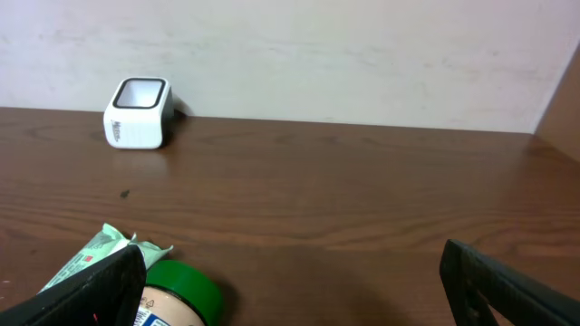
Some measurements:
How far must the jaws travel forward to reach the level of the green-and-white packet at pixel column 110, row 241 in centimetres? Leave out the unit.

14.5

In which lateral direction, left or right, does the green-and-white packet at pixel column 110, row 241 sit relative to the gripper?

left

How does the arm need to move the fingertips, in the gripper frame, to reach the jar at pixel column 182, row 300 in centimetres? Leave out the unit. Positive means right and down and forward.

(-7.0, +9.4, +6.7)

